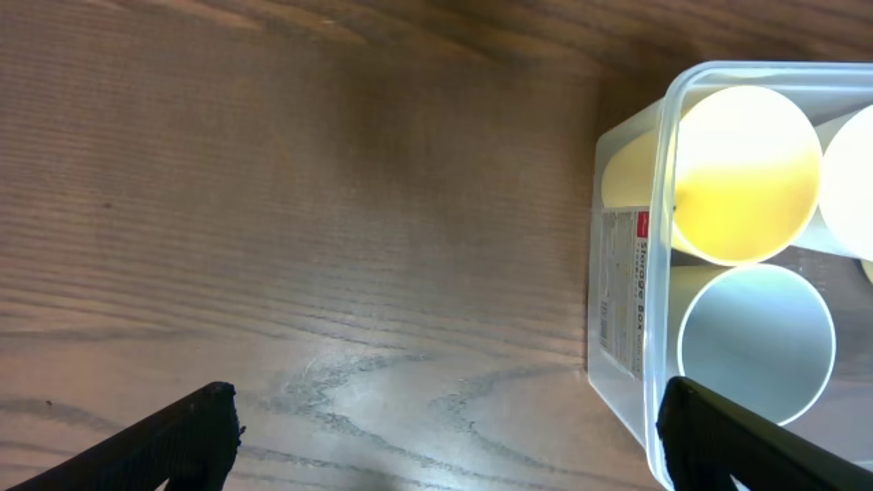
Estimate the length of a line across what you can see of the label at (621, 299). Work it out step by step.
Physical size ~ 8.1 cm
Opposite edges: (619, 364), (625, 208)
Size in the image = sqrt((625 - 619)**2 + (364 - 208)**2) = 156 px
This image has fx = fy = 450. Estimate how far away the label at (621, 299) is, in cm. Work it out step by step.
Depth = focal length * physical size / size in the image = 450 * 8.1 / 156 = 23.4 cm
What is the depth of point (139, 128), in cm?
25.2
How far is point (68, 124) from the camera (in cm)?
24.8
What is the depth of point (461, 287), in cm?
27.5
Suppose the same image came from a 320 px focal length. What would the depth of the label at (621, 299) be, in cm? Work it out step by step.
Depth = focal length * physical size / size in the image = 320 * 8.1 / 156 = 16.6 cm
